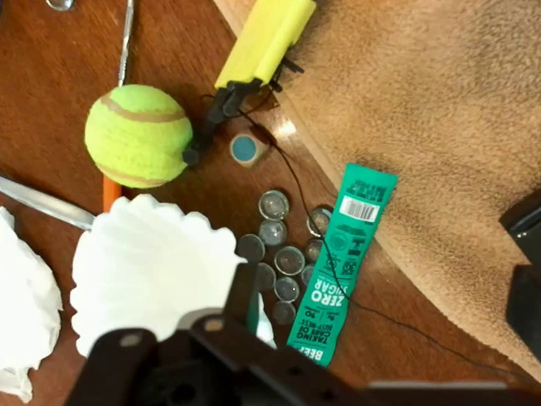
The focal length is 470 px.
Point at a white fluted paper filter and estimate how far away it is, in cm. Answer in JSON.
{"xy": [155, 262], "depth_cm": 33.9}
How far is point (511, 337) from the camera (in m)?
0.28
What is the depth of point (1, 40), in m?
0.34
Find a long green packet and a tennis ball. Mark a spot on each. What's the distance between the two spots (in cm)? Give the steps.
Long green packet: pixel (367, 185), depth ≈ 27.4 cm
Tennis ball: pixel (139, 126), depth ≈ 26.7 cm
Gap in the image plane ≈ 13.6 cm
Depth gap = 27.4 − 26.7 = 0.7 cm
Total distance = √(gap in the image plane² + depth gap²) = √(13.6² + 0.7²) = 13.6 cm
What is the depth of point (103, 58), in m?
0.32
